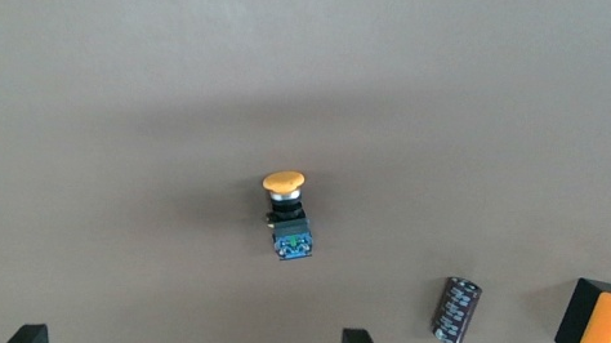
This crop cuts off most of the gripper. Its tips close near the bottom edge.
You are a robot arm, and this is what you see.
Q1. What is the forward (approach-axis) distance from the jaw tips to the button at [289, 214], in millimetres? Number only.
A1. 303

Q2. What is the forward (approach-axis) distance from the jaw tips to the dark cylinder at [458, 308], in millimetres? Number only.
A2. 308

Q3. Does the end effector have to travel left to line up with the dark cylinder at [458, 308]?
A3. No

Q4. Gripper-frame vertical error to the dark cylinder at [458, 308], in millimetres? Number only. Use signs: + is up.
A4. -124

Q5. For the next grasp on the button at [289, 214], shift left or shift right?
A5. right

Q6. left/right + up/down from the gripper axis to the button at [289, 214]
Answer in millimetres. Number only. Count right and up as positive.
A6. [67, -27]

